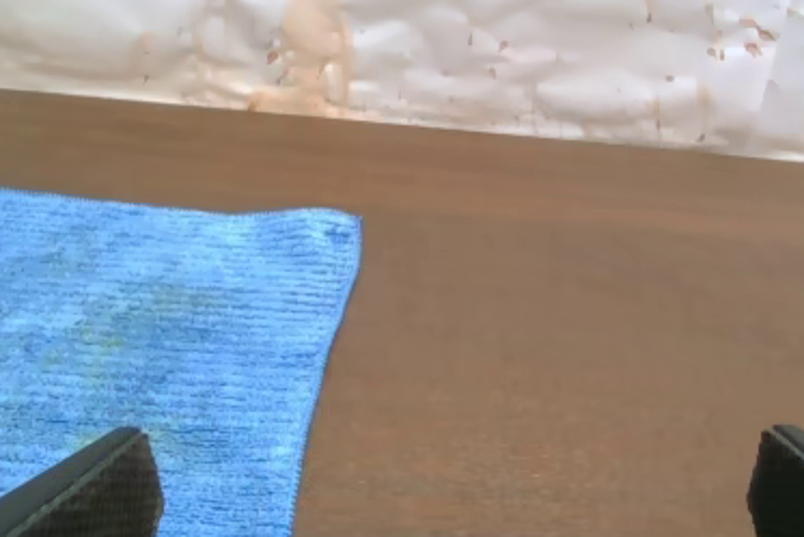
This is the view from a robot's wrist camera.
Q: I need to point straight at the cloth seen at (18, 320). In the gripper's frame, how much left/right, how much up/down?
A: left 232 millimetres and down 136 millimetres
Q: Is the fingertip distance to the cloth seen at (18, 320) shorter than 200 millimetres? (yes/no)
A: no
